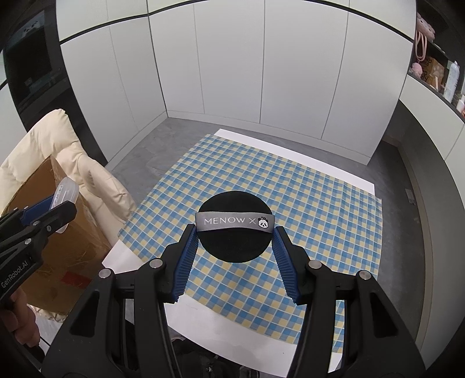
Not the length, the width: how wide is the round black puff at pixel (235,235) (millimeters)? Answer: My estimate is 50 mm.
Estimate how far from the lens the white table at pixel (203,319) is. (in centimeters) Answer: 24.4 cm or so.
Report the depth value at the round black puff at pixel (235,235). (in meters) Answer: It's roughly 0.110 m from the lens.
